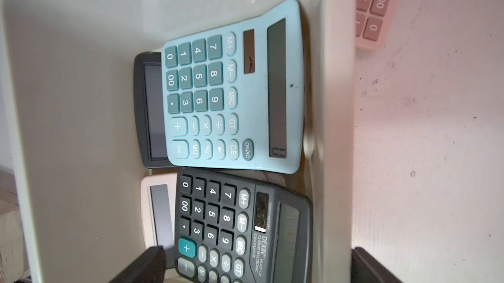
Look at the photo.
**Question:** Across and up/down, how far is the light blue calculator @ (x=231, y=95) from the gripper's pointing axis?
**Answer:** Move the gripper 0.025m to the left and 0.056m up.

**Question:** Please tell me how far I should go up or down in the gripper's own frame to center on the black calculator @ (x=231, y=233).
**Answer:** In the tool frame, the vertical correction needed to align with the black calculator @ (x=231, y=233) is 0.055m down.

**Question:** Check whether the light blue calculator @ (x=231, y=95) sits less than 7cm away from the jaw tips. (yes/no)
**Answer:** No

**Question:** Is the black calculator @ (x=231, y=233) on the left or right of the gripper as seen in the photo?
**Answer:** My answer: left.

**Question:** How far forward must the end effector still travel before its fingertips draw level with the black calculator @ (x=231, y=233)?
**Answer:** The black calculator @ (x=231, y=233): 0.063m.

